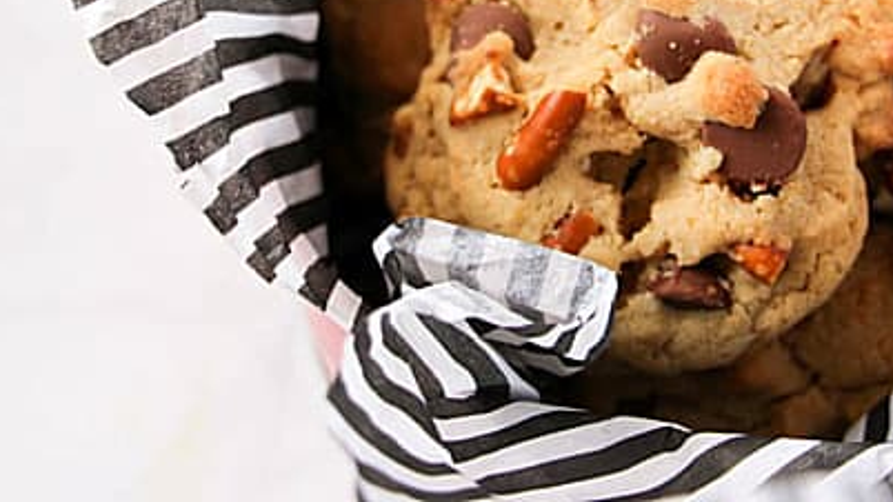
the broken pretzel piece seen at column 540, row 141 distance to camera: 0.339 m
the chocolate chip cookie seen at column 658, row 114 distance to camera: 0.337 m
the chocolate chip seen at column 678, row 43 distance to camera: 0.340 m
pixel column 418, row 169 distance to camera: 0.359 m
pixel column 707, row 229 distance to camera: 0.336 m
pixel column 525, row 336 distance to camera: 0.323 m
